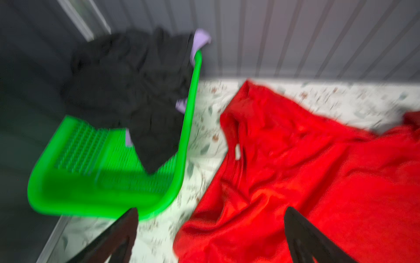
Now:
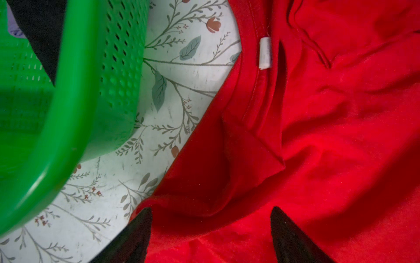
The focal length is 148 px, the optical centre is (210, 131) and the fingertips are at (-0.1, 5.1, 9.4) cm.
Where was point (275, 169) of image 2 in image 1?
[247, 206]
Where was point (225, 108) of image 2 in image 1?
[221, 177]
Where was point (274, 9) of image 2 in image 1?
[240, 134]
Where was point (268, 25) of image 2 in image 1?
[239, 140]
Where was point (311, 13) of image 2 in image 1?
[257, 134]
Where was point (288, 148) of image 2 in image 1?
[252, 195]
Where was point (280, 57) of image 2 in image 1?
[244, 153]
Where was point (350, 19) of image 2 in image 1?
[273, 137]
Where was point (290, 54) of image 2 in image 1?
[248, 152]
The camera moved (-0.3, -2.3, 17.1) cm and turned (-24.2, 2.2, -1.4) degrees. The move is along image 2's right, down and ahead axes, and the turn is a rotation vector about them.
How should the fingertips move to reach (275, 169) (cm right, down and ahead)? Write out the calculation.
Match in image 1: (247, 206)
Lens distortion: small
With the camera's turn undone = (247, 206) rotated by (24.2, -2.2, 1.4) degrees = (236, 138)
Parallax in x = 236 − 275 = -39 px
Pixels from centre = 236 − 210 = 26 px
Depth = (focal length × move right − pixels from centre × move ahead) / parallax = (148 × (-0.3) − 26 × 17.1) / (-39) = (-44.4 − 444.6) / (-39) = -489 / (-39) = 12.5 cm
Right of the camera ≈ 5.6 cm
Down from the camera ≈ 3.0 cm
Offset = (right, down, depth) − fingertips = (5.6, 3.0, 12.5) − (-0.1, 5.1, 9.4) = (5.7, -2.1, 3.1) cm
Between the fingers? no
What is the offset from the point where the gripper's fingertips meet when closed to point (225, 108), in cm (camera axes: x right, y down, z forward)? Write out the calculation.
Match in image 1: (221, 177)
Lens distortion: small, but non-square pixels can throw off triangulation
Depth ≈ 14.3 cm
Right of the camera = (x − centre x) × depth / focal length = (225 − 210) × 14.3 / 148 = 1.4 cm
Down from the camera = (y − centre y) × depth / focal length = (108 − 131) × 14.3 / 148 = -2.2 cm
Offset = (right, down, depth) − fingertips = (1.4, -2.2, 14.3) − (-0.1, 5.1, 9.4) = (1.5, -7.3, 4.9) cm
Between the fingers? no
